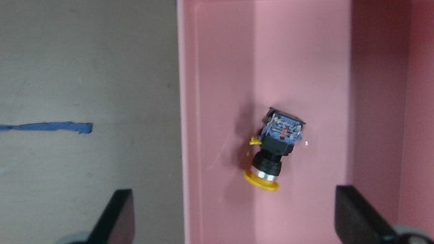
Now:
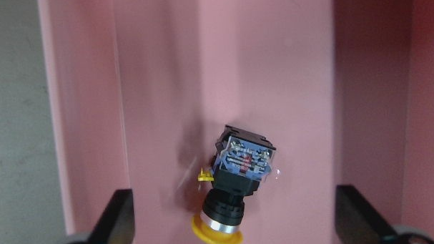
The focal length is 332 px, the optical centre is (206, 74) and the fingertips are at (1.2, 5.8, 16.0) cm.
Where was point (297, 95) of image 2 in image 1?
[322, 87]
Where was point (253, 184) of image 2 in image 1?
[289, 148]
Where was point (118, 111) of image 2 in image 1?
[196, 94]
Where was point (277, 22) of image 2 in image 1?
[309, 35]
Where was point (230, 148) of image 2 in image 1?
[274, 121]
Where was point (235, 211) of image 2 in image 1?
[276, 165]
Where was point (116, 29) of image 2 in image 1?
[198, 37]
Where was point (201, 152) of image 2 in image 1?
[251, 126]
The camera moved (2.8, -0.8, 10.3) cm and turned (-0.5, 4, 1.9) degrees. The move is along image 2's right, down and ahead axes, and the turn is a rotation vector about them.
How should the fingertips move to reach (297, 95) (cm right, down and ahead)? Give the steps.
Same point in image 1: (322, 87)
Lens distortion: small, but there's too little parallax to triangulate reliably
Depth: about 24.9 cm
Right of the camera = (x - centre x) * depth / focal length = (297 - 206) * 24.9 / 332 = 6.8 cm
Down from the camera = (y - centre y) * depth / focal length = (95 - 74) * 24.9 / 332 = 1.6 cm
From the fingertips = (right, down, depth) - fingertips = (6.8, 1.6, 24.9) - (1.2, 5.8, 16.0) = (5.6, -4.2, 8.9) cm
Is that point where the fingertips would close? no
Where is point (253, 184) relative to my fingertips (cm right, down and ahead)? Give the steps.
Same point in image 1: (289, 148)
Lens distortion: small
With the camera's turn undone = (289, 148) rotated by (0.5, -4, -1.9) degrees = (267, 142)
Parallax in y = 142 - 184 = -42 px
Pixels from centre = 142 - 74 = 68 px
Depth = (focal length * move down - pixels from centre * move ahead) / parallax = (332 * (-0.8) - 68 * 10.3) / (-42) = (-265.6 - 700.4) / (-42) = -966 / (-42) = 23.0 cm
Right of the camera = (x - centre x) * depth / focal length = (253 - 206) * 23.0 / 332 = 3.3 cm
Down from the camera = (y - centre y) * depth / focal length = (184 - 74) * 23.0 / 332 = 7.6 cm
From the fingertips = (right, down, depth) - fingertips = (3.3, 7.6, 23.0) - (1.2, 5.8, 16.0) = (2.1, 1.8, 7.0) cm
Is that point where the fingertips would close? no
